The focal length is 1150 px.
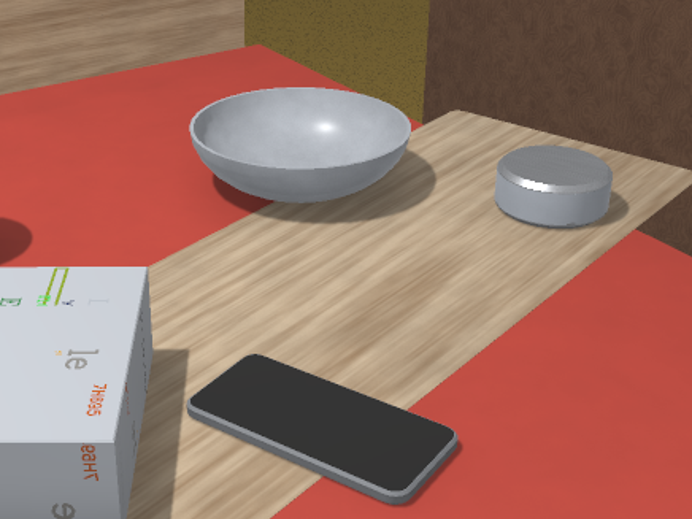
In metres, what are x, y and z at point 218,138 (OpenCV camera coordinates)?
(-0.106, -0.100, 0.943)

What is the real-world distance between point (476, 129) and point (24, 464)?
61.7 centimetres

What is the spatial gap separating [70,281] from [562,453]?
0.289 metres

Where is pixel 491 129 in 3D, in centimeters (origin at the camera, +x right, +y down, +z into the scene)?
(12.9, -11.7, 104.0)

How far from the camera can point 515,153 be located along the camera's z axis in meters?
0.901

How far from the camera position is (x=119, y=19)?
119.9 cm

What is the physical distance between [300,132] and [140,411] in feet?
1.343

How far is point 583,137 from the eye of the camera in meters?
1.234

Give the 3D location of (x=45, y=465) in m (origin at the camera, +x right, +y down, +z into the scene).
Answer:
(-0.140, 0.096, 0.525)

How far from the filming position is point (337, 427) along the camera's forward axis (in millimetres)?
625

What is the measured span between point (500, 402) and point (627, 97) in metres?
0.591

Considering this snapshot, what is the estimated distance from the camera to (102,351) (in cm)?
58.6

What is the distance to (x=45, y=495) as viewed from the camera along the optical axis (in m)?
0.533

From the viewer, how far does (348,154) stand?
3.149ft

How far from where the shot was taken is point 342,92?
3.204 feet

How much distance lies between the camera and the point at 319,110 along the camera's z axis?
0.984m

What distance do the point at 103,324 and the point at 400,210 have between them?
335 millimetres
